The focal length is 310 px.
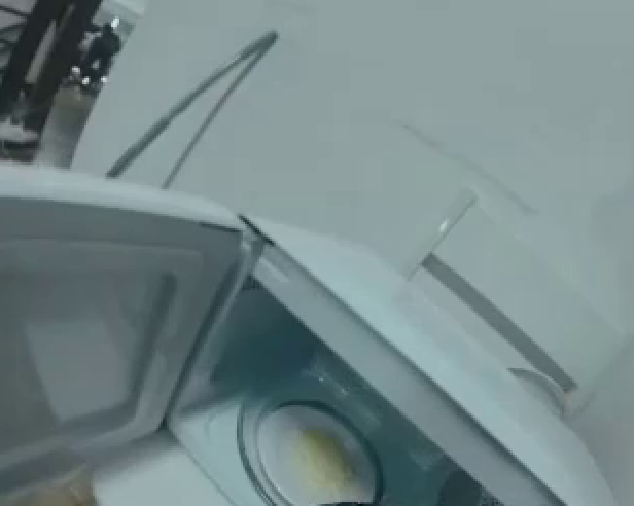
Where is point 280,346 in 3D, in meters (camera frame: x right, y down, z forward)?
(-0.050, 0.122, 0.402)

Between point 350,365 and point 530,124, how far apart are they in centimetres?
50.3

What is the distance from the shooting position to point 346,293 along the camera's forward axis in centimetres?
20.1

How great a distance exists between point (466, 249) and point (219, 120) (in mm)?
614

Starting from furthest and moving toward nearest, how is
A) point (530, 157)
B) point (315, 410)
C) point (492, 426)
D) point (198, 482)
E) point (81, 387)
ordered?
point (530, 157) → point (315, 410) → point (198, 482) → point (81, 387) → point (492, 426)

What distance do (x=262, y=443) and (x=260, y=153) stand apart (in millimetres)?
562

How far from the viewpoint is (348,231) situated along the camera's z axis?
0.562 meters

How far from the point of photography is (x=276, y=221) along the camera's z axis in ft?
2.082

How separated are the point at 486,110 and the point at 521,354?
40.1 cm

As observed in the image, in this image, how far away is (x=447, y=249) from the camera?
1.507 ft

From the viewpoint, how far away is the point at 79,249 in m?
0.135

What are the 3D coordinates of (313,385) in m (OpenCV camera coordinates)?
(-0.008, 0.196, 0.434)

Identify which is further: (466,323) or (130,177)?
(130,177)

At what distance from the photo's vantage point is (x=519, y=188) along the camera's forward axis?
445 mm

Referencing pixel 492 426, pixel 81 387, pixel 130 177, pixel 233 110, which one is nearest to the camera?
pixel 492 426

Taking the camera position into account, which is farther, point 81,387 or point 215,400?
point 215,400

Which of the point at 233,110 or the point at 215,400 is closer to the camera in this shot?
the point at 215,400

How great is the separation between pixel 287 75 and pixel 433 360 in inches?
26.40

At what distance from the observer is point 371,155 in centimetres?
56.0

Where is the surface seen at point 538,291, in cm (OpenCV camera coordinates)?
(31.9, 3.8, 38.8)

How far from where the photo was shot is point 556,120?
42.8 centimetres

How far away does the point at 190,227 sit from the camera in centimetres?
17.8

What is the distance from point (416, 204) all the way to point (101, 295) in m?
0.463
